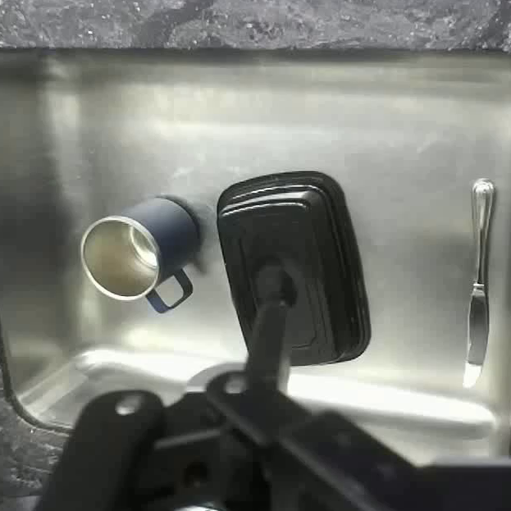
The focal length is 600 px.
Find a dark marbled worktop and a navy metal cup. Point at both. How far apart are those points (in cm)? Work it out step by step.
Dark marbled worktop: at (328, 2), depth ≈ 43.9 cm
Navy metal cup: at (161, 234), depth ≈ 62.8 cm
Difference across the image ≈ 24.2 cm
Depth difference = 62.8 − 43.9 = 18.9 cm
Total distance = √(difference across the image² + depth difference²) = √(24.2² + 18.9²) = 30.7 cm
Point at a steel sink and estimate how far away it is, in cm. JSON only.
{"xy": [426, 152], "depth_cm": 60.5}
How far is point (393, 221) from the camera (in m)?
0.637
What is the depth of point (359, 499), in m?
0.080
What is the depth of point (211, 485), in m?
0.115
